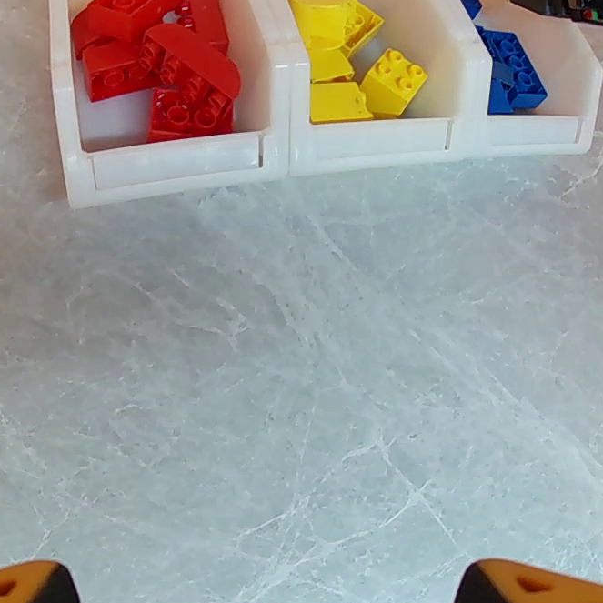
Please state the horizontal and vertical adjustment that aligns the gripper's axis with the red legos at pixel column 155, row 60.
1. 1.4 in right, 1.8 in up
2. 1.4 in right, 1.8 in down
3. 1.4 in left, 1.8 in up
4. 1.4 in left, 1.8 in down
3. 1.4 in left, 1.8 in up
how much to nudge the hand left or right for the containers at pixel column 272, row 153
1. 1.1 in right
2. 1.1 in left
1. 1.1 in right
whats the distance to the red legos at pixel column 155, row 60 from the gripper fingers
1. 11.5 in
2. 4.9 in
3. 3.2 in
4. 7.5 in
1. 11.5 in
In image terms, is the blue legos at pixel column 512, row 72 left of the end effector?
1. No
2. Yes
1. No
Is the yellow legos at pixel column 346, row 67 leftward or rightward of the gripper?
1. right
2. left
1. right
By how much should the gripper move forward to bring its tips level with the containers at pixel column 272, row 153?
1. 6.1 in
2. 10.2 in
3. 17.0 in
2. 10.2 in
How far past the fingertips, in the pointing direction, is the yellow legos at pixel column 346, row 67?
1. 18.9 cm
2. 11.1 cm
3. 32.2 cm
3. 32.2 cm
